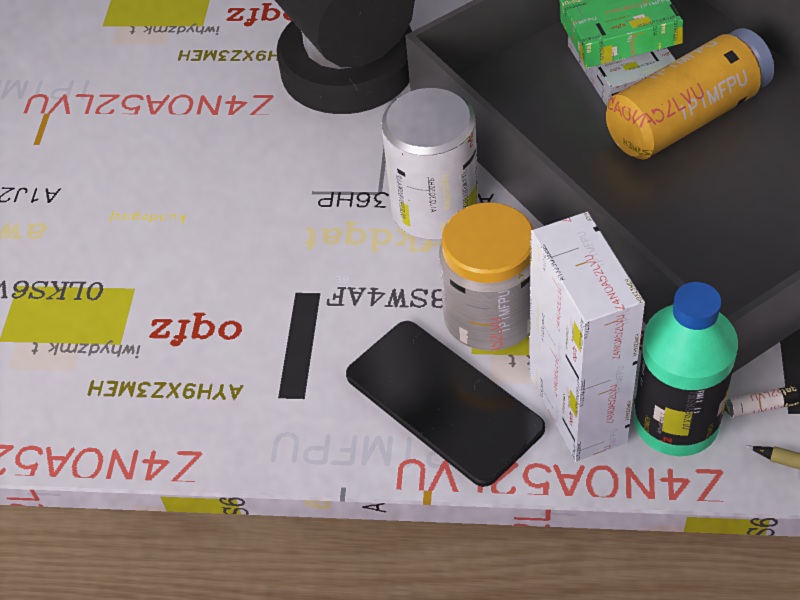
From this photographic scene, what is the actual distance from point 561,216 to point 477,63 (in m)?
0.23

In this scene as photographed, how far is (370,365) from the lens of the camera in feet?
3.34

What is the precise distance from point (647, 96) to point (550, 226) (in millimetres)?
273

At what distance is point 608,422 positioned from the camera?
93.4 cm

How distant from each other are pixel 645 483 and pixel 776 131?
0.37 meters

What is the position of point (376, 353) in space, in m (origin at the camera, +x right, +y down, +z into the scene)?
(-0.018, 0.042, 1.024)

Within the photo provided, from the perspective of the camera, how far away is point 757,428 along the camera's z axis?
968 mm

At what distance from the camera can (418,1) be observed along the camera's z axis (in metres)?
1.29

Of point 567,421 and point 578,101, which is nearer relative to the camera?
point 567,421

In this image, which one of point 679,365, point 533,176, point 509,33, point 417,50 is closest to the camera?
point 679,365

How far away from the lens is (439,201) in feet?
3.47

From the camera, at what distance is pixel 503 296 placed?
3.176 ft

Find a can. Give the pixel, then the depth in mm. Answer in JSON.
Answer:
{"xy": [430, 159], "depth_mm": 1019}

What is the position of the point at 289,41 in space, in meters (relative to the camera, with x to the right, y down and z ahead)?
(-0.102, -0.239, 1.214)

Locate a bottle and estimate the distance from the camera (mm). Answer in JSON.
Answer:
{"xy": [685, 372], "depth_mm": 878}

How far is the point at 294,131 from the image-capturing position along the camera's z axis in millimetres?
1191

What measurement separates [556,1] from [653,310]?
0.36 meters

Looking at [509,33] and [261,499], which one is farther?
[509,33]

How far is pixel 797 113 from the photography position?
1.16m
